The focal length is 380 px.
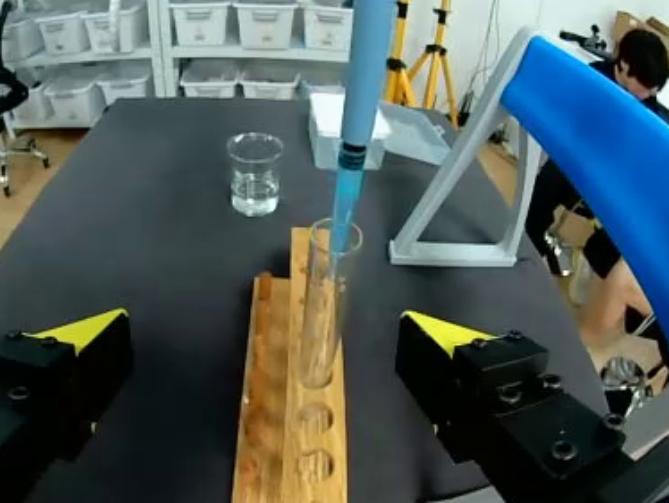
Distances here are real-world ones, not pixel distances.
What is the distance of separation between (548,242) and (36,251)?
1.807 metres

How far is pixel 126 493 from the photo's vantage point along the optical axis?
212 mm

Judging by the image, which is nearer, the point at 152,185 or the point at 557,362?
the point at 557,362

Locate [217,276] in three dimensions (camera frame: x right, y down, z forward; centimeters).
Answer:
(-12.0, 2.8, 37.9)

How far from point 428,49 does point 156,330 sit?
1.945 metres

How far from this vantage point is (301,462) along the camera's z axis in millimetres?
189

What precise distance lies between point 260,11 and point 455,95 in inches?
60.94

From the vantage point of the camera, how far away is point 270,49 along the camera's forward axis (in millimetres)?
1606

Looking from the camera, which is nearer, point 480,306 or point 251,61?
point 480,306

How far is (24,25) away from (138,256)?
2.029 m

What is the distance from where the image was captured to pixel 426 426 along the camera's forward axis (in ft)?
0.963

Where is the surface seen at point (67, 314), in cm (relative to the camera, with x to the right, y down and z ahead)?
(-25.9, 7.5, 30.5)

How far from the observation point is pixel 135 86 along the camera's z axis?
65.97 inches

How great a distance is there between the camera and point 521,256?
45.6 cm

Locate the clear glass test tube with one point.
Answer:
(317, 305)

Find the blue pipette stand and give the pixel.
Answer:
(635, 178)

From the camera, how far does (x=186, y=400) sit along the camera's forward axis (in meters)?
0.282

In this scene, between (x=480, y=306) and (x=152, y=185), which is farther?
(x=152, y=185)

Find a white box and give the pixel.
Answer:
(376,133)

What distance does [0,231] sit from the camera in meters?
1.219
